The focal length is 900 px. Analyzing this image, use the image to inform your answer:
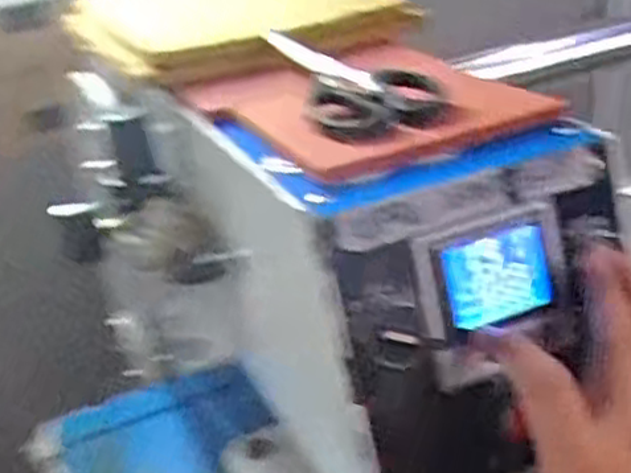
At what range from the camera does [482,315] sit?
0.416 m

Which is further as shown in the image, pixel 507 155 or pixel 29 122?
pixel 29 122

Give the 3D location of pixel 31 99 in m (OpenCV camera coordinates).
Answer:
(-0.308, -0.148, 0.988)

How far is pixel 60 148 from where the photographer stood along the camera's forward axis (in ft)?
3.316

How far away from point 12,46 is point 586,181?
27.97 inches

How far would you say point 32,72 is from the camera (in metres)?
0.962

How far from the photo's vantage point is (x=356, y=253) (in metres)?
0.390

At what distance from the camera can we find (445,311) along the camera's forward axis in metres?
0.409

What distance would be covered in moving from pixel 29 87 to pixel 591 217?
2.357 feet

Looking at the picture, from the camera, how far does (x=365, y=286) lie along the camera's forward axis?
15.47 inches

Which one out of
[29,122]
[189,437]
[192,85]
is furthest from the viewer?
[29,122]

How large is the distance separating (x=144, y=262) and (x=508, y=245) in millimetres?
255

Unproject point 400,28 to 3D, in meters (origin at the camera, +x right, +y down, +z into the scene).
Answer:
(0.060, -0.148, 0.639)

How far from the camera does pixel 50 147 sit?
1.015 m

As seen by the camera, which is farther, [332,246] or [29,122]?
[29,122]

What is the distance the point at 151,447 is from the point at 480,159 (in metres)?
0.498

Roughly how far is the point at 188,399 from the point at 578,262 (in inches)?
20.76

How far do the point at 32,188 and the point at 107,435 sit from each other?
35.0 centimetres

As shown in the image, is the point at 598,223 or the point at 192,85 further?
the point at 192,85

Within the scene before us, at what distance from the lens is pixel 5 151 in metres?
1.037

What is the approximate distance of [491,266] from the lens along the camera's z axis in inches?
16.30

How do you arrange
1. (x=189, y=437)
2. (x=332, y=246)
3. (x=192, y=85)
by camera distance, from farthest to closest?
(x=189, y=437), (x=192, y=85), (x=332, y=246)

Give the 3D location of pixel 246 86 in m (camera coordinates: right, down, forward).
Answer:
(-0.043, -0.095, 0.571)
